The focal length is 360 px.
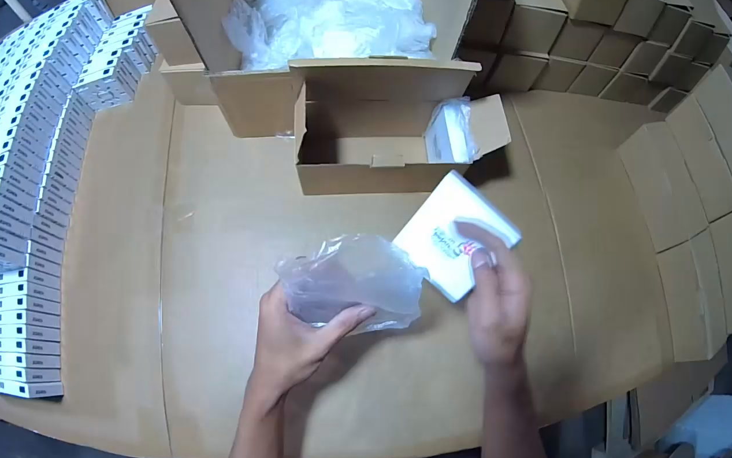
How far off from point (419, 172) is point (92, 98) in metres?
0.59

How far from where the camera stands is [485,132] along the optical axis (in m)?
0.41

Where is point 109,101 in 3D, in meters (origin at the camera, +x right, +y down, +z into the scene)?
(-0.466, -0.243, 0.503)

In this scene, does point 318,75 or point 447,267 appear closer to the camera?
point 447,267

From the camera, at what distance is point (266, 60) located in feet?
1.42

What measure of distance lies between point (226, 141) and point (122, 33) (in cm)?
31.1

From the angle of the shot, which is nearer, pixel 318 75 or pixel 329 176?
pixel 318 75

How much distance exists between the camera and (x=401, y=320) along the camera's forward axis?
329 millimetres

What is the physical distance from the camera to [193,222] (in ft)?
1.60

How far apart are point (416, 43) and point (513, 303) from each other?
0.36m

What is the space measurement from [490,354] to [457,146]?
0.828 feet

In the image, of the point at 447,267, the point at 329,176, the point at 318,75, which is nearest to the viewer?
the point at 447,267

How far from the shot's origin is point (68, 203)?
452 millimetres

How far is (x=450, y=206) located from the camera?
30.9 cm

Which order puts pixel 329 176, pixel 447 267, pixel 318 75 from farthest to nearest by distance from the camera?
pixel 329 176 > pixel 318 75 > pixel 447 267

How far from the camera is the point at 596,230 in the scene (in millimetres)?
493

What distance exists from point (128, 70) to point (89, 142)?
0.507 feet

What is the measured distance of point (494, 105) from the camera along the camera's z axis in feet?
1.36

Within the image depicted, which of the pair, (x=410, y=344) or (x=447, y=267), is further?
(x=410, y=344)

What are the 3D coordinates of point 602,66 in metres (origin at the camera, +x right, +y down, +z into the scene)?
(0.459, -0.296, 0.512)

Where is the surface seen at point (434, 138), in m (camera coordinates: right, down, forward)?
(0.097, -0.124, 0.481)

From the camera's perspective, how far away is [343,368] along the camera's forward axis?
0.42 meters

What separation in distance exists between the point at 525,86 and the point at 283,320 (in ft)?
1.88
